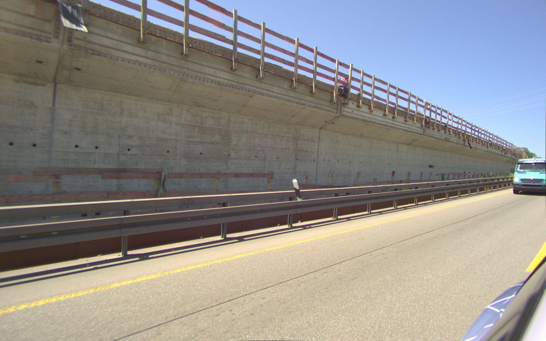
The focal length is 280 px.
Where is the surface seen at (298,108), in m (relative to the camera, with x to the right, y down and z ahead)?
(1.15, -2.22, 11.20)

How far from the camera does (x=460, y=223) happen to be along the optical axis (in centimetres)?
780

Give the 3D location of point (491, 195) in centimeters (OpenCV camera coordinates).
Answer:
(1257, 156, 1594)

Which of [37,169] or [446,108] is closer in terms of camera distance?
[37,169]

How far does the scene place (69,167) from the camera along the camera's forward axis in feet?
23.2

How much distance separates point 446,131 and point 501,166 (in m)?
31.6

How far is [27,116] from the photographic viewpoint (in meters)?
6.51

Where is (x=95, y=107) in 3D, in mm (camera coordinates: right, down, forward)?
(-4537, -1502, 7356)

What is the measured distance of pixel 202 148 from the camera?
371 inches

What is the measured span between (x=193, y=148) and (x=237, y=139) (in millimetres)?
1719

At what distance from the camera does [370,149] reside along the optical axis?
54.2 feet

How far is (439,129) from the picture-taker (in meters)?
21.0

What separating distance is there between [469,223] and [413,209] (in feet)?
9.65

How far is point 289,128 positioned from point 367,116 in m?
4.71

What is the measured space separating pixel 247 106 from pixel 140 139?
376 centimetres

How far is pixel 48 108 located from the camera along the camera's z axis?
22.1ft

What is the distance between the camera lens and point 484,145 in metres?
30.7

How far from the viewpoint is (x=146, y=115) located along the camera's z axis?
8219 millimetres

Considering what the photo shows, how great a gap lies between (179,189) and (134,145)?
1848 millimetres

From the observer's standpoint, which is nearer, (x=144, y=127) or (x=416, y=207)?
(x=144, y=127)

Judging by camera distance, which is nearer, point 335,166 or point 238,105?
point 238,105

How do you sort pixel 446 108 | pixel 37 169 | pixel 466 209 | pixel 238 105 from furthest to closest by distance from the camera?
pixel 446 108 > pixel 466 209 > pixel 238 105 > pixel 37 169

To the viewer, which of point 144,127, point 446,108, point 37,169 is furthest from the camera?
point 446,108
